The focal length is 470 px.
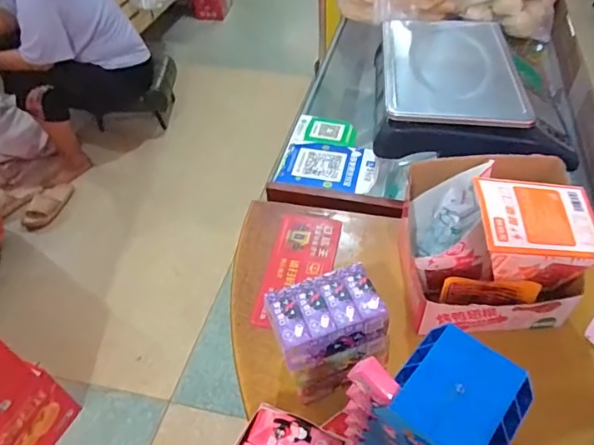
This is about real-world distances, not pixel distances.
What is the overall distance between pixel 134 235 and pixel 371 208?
1.41 meters

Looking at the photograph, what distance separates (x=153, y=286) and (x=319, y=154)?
1160 millimetres

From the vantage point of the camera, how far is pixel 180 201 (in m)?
1.98

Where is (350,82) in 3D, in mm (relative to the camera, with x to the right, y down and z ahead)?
(180, -465, 1551)

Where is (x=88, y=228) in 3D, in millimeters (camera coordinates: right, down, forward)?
(-831, 25, 1944)

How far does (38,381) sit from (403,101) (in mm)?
1166

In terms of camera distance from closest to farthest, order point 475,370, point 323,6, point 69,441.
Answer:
point 475,370 < point 69,441 < point 323,6

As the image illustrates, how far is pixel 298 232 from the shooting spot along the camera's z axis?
72.5 centimetres

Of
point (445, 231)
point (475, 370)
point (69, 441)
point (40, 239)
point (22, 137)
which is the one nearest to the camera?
point (475, 370)

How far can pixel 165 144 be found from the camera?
83.03 inches

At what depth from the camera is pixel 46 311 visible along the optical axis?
172.9 cm

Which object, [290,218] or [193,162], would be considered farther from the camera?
[193,162]

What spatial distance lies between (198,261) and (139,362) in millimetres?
421

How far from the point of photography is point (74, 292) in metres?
1.79

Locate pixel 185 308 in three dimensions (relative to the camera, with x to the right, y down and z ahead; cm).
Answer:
(-39.4, 30.8, 170.7)

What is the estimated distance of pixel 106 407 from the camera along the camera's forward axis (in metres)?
1.44

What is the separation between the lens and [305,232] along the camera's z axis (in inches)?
28.50

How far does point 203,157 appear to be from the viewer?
6.600ft

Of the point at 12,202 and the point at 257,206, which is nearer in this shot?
the point at 257,206

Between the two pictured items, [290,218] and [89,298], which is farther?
[89,298]

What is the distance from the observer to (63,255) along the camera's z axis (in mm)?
1865

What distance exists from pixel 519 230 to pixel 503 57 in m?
0.46

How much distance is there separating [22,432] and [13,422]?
57 mm
